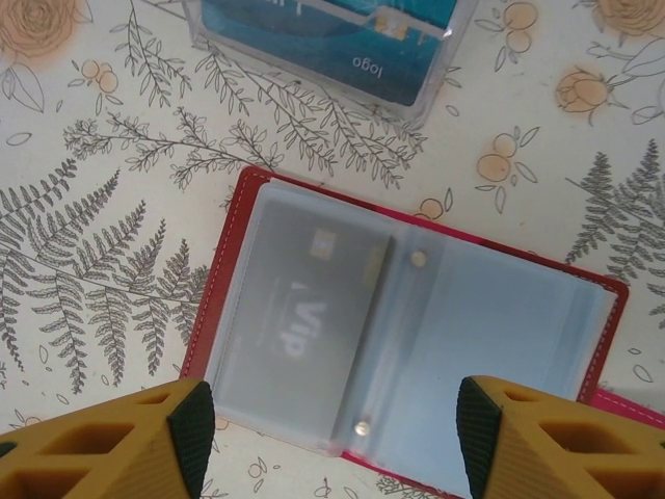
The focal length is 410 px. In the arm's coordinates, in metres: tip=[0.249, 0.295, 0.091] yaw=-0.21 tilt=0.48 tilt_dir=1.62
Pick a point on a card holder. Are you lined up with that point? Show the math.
Card holder: pixel (358, 312)
Going straight down, the gripper lands at: (358, 335)
Gap right in the image ≈ 0.001 m
Gap up in the image ≈ 0.009 m
Image right, in the arm's axes = (cos(yaw), sin(yaw)) = (cos(-0.21), sin(-0.21)) = (0.978, -0.208)
Image up, in the arm's axes = (-sin(yaw), cos(yaw)) = (0.208, 0.978)
Move = gap right × image right + gap up × image up = 0.001 × (0.978, -0.208) + 0.009 × (0.208, 0.978) = (0.003, 0.009) m
Target = tip + move = (0.249, 0.295) + (0.003, 0.009) = (0.252, 0.304) m
Length of the move = √(0.003² + 0.009²) = 0.009 m
Lined up (within 0.02 m)? 0.009 < 0.02, so yes
